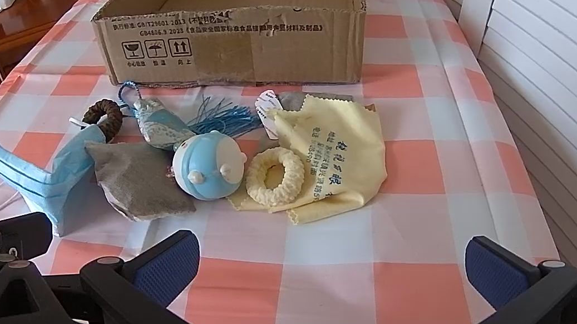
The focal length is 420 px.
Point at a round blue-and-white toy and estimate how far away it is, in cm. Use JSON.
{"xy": [210, 162], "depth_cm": 26.0}
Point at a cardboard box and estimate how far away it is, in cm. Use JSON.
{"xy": [278, 9], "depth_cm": 33.1}
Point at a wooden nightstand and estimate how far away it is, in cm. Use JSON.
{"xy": [21, 24], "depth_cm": 62.4}
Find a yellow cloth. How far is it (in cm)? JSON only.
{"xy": [336, 137], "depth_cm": 32.3}
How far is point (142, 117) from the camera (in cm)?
29.9
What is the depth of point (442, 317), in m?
0.223
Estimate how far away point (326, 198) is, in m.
0.284
